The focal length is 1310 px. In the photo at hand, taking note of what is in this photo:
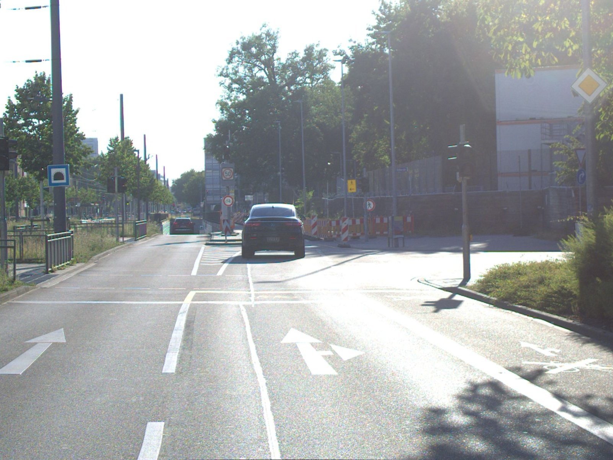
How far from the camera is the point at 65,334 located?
16318 mm

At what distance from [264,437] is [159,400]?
72.2 inches

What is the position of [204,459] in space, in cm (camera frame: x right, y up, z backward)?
(-63, -141, -812)

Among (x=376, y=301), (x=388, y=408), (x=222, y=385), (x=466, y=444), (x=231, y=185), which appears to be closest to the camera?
(x=466, y=444)

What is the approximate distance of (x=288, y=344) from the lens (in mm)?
15332

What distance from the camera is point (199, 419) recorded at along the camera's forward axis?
9.61 meters

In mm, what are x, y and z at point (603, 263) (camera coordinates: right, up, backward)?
(4107, -466, -18244)

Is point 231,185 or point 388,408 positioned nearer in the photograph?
point 388,408

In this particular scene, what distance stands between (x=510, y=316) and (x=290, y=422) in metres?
9.94

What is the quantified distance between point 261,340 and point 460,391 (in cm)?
462

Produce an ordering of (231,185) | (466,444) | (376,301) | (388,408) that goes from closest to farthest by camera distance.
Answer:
(466,444), (388,408), (376,301), (231,185)

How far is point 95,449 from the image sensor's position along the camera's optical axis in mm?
8516

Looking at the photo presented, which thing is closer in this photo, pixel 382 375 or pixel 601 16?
pixel 382 375

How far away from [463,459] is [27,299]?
15.3 m

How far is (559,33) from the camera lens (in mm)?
23064

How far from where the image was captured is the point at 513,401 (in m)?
10.9

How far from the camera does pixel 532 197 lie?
6420 centimetres

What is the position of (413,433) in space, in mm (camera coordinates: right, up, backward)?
(753, -1420, -9253)

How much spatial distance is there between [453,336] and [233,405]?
6271mm

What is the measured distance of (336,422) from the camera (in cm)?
968

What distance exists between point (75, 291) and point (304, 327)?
854 centimetres

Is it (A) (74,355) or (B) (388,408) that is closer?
(B) (388,408)

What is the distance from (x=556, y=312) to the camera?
19.2m
